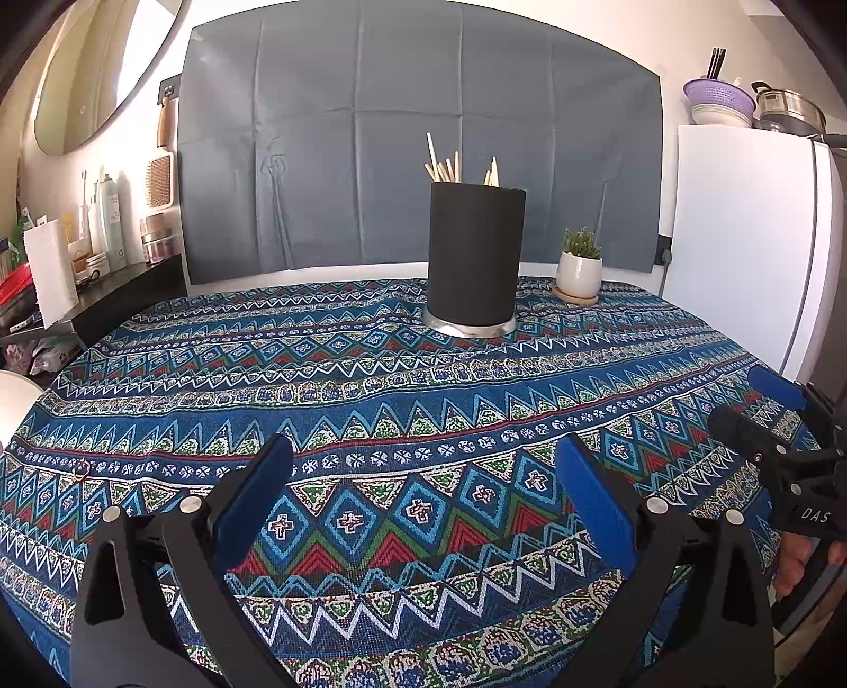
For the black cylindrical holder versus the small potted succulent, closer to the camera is the black cylindrical holder.
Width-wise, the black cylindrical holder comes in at 10.1 centimeters.
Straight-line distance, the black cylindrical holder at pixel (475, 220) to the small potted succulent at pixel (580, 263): 24.7 centimeters.
